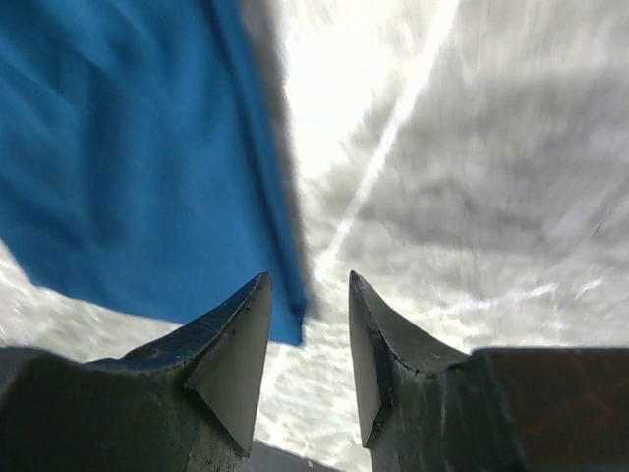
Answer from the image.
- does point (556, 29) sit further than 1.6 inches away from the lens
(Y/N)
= Y
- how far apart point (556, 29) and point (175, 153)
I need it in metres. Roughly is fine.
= 0.15
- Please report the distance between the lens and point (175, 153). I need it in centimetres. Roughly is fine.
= 17
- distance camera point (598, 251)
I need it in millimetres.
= 135
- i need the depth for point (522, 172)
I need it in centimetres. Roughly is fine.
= 13
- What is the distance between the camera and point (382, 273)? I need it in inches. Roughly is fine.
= 7
